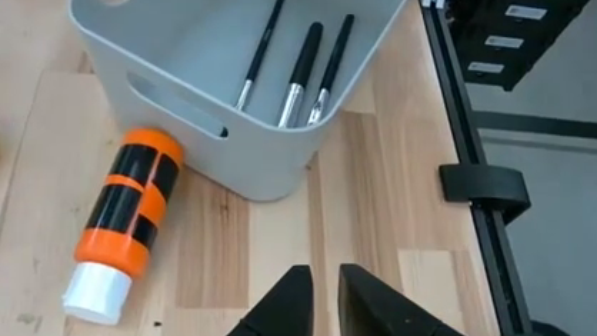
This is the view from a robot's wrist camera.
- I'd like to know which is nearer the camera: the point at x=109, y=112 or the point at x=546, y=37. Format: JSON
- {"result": "point at x=109, y=112"}
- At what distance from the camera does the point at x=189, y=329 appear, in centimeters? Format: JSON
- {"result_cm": 22.6}
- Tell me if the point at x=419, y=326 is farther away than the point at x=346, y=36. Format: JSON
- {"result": false}
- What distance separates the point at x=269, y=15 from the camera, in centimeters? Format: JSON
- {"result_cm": 35.5}
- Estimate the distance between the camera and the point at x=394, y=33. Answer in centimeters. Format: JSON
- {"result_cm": 37.6}
